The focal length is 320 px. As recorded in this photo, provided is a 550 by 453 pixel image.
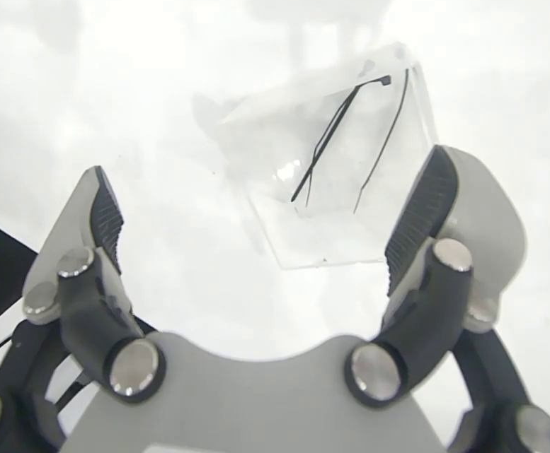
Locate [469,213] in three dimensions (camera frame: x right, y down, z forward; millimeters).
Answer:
(47, -4, 80)

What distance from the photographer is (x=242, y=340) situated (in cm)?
31.9

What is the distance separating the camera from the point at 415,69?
13.8 cm

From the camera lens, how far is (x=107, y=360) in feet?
0.228

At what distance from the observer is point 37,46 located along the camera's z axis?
180 millimetres

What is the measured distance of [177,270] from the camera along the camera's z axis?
11.21 inches

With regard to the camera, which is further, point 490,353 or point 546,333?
point 546,333

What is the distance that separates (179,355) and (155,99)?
0.165m

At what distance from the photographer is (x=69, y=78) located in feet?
0.622

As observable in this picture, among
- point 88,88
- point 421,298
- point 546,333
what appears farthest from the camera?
point 546,333

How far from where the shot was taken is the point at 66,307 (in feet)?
0.254

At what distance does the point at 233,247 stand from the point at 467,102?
0.176 metres

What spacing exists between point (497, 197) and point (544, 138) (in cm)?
9.8

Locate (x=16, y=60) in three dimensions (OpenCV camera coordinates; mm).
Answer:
(-184, -116, 191)

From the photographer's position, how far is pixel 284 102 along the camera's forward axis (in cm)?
16.5

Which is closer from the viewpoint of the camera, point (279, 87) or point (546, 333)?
point (279, 87)

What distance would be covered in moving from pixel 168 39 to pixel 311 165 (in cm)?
11.1

